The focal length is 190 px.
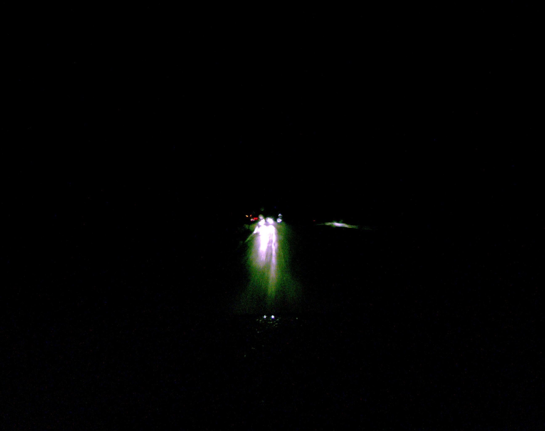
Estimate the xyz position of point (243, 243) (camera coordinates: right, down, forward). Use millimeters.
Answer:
(-1758, 1506, 11143)

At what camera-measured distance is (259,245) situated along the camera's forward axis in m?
11.0

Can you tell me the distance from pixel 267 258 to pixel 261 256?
402 mm

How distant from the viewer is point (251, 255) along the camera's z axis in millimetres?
8234

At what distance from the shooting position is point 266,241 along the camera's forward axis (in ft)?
42.3

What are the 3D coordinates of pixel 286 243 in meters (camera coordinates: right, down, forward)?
(0.76, 1.54, 11.65)

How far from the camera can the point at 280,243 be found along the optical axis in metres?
11.4

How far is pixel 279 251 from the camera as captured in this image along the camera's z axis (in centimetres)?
907

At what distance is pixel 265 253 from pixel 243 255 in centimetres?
99

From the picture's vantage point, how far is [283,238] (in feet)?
45.4

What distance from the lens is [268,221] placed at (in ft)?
121

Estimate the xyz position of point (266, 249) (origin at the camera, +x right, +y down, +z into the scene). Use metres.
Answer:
(-0.35, 1.61, 9.88)

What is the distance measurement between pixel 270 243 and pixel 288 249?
6.91 ft

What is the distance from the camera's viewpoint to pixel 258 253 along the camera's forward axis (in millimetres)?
8764

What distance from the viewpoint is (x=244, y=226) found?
74.8 ft
